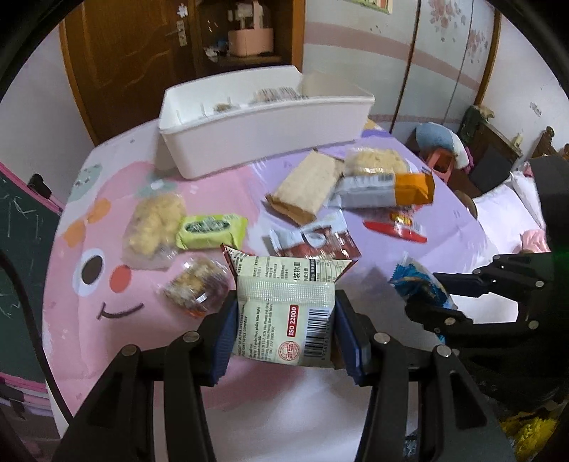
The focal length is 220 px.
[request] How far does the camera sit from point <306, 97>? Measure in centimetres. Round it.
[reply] 43 cm
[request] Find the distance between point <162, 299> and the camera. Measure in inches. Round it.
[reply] 7 in
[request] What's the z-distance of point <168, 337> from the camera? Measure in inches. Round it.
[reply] 6 in
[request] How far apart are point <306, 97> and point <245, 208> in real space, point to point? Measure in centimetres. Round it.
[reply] 36 cm
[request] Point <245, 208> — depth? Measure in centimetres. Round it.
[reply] 24 cm
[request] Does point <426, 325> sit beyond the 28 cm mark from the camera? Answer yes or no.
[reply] no
